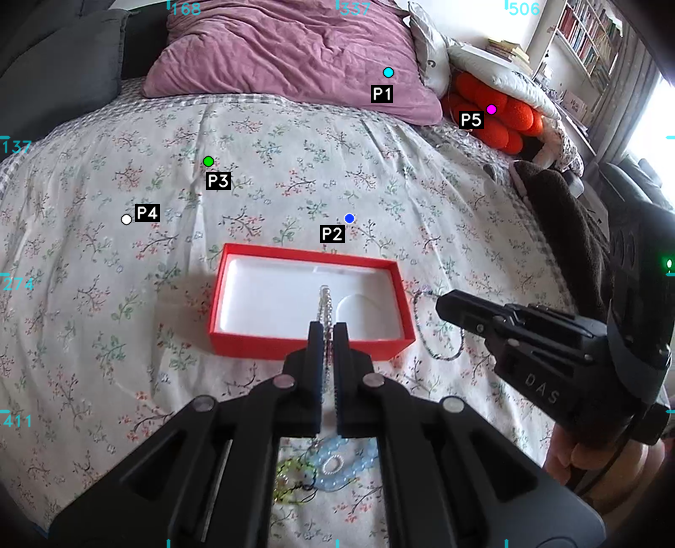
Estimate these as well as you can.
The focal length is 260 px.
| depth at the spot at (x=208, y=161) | 32.4 cm. |
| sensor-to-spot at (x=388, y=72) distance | 54.4 cm. |
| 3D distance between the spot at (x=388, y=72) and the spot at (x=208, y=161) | 54.8 cm. |
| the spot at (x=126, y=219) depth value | 25.8 cm. |
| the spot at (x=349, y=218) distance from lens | 35.1 cm. |
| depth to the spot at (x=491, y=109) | 61.4 cm. |
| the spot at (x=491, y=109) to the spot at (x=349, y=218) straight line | 73.1 cm. |
